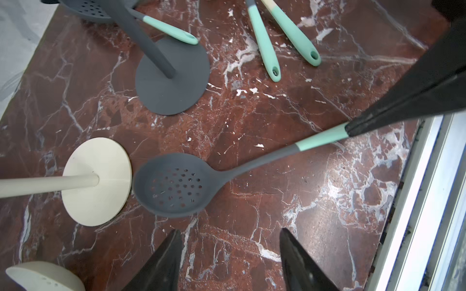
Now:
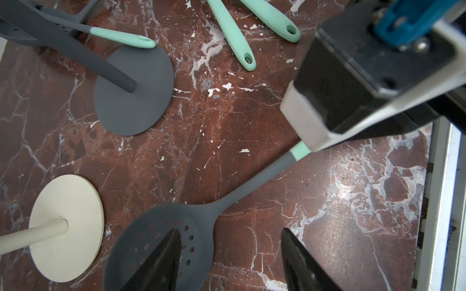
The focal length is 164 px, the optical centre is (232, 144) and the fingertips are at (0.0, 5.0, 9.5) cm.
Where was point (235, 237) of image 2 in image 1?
[242, 212]
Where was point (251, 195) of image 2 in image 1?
[259, 180]
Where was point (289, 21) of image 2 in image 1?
[313, 48]
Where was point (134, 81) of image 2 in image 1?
[173, 69]
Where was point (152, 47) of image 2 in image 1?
[195, 44]
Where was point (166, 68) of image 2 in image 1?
[204, 64]
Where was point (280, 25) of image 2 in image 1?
[305, 48]
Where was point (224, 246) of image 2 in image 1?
[231, 218]
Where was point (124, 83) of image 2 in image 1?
[166, 68]
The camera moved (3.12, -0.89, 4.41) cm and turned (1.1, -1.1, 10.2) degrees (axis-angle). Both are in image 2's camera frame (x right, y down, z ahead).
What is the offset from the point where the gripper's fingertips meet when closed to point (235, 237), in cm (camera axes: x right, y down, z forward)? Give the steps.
In image 1: (242, 212)
Lens distortion: small
Corrected for the turn = (242, 212) rotated by (-1.1, 1.1, -10.2) degrees = (258, 213)
Parallax in y = 213 − 237 = -24 px
Pixels from centre = 213 − 144 = 69 px
Depth = (focal length × move down − pixels from centre × move ahead) / parallax = (164 × (-0.89) − 69 × 4.41) / (-24) = (-145.96 − 304.29) / (-24) = -450.25 / (-24) = 18.8 cm
Right of the camera ≈ 0.4 cm
Down from the camera ≈ 10.0 cm
From the fingertips = (right, down, depth) − fingertips = (0.4, 10.0, 18.8) − (0.0, 5.0, 9.5) = (0.4, 5.0, 9.3) cm
Would the fingertips close on that exact spot? no
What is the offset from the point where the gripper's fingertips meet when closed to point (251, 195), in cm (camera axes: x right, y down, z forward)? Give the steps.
In image 1: (259, 180)
Lens distortion: small
Corrected for the turn = (259, 180) rotated by (-1.1, 1.1, -10.2) degrees = (269, 178)
Parallax in x = 269 − 251 = 18 px
Pixels from centre = 269 − 232 = 37 px
Depth = (focal length × move right − pixels from centre × move ahead) / parallax = (164 × 3.12 − 37 × 4.41) / 18 = (511.68 − 163.17) / 18 = 348.51 / 18 = 19.4 cm
Right of the camera ≈ 2.2 cm
Down from the camera ≈ 5.7 cm
From the fingertips = (right, down, depth) − fingertips = (2.2, 5.7, 19.4) − (0.0, 5.0, 9.5) = (2.2, 0.7, 9.9) cm
Would the fingertips close on that exact spot? no
